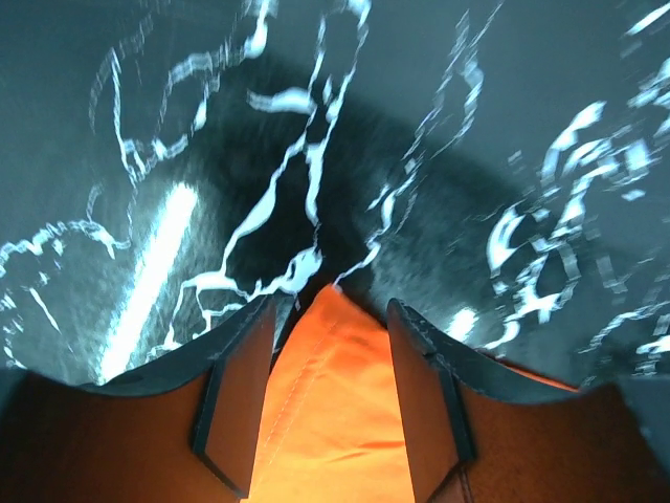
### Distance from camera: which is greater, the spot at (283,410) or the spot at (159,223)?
The spot at (283,410).

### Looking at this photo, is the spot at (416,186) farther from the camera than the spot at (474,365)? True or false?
true

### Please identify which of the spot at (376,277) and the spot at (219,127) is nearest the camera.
The spot at (219,127), I think.

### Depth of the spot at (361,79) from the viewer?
Depth: 14.9cm.

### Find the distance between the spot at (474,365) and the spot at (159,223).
Around 12.0cm, point to point.

